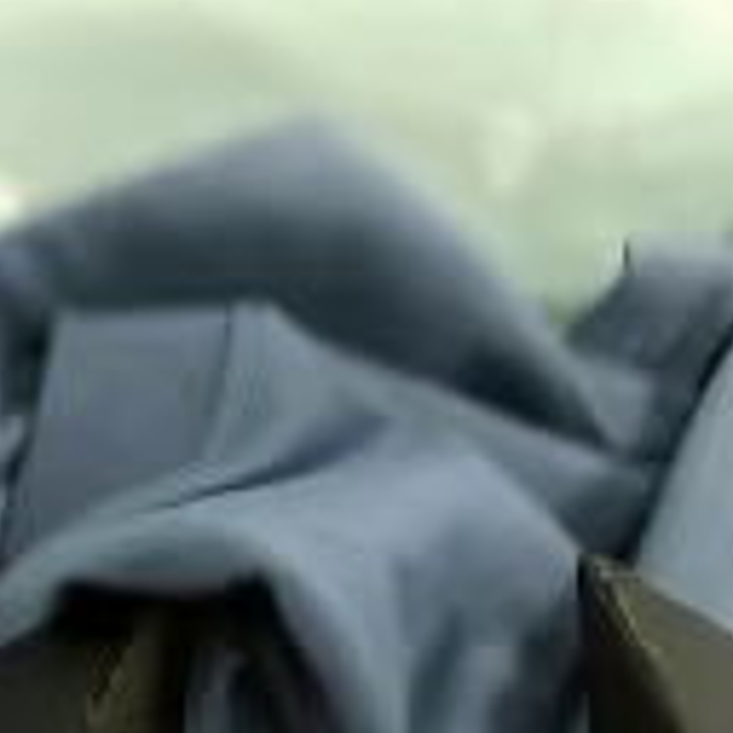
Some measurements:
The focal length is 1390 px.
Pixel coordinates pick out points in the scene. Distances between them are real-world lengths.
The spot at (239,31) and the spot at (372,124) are 29 mm apart.
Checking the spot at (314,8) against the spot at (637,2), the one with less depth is the spot at (314,8).
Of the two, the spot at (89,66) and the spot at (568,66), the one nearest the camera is the spot at (89,66).
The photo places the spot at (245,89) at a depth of 208 mm.
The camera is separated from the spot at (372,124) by 224 mm.
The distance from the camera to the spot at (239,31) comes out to 205 mm.
